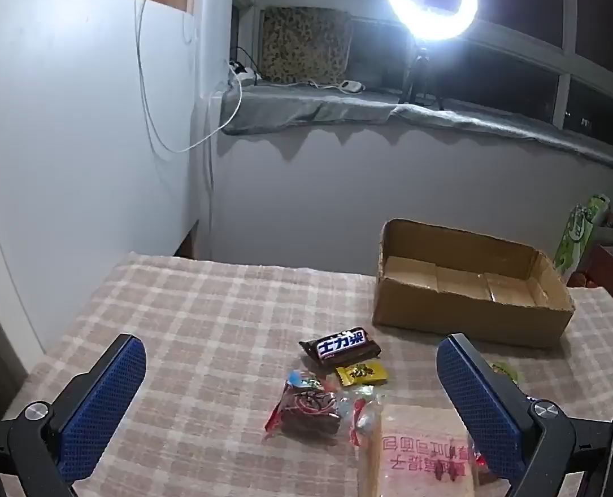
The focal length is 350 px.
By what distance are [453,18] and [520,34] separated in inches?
36.34

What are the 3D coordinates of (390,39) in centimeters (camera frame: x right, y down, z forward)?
(36.6, -88.1, 125.3)

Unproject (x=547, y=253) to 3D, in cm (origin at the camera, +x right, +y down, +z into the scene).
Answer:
(77.7, 2.3, 92.6)

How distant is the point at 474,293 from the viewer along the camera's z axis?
0.448 meters

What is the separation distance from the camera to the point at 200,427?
0.835ft

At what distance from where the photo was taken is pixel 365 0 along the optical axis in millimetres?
1183

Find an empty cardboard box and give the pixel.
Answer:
(469, 295)

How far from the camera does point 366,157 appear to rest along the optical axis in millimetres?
806

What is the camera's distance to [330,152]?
80.4cm

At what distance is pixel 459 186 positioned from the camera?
831 mm

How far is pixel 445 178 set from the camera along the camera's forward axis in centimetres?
82.2

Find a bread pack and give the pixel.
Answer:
(421, 473)

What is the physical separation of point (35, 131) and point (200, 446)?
334 millimetres

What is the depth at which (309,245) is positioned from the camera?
0.916m

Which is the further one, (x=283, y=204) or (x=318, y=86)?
(x=318, y=86)

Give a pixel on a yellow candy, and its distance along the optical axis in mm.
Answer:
(362,373), 318 mm

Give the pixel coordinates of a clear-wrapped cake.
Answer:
[308, 411]

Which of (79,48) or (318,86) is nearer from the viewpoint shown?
(79,48)

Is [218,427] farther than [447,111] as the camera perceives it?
No

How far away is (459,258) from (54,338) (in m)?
0.556

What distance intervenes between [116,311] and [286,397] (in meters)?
0.235
